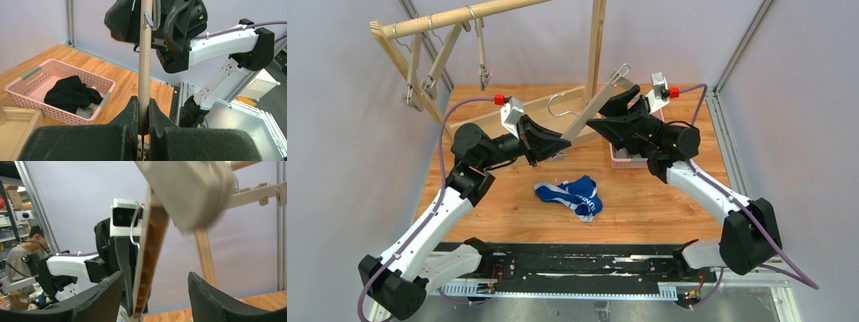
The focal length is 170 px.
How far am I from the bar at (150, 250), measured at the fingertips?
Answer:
2 cm
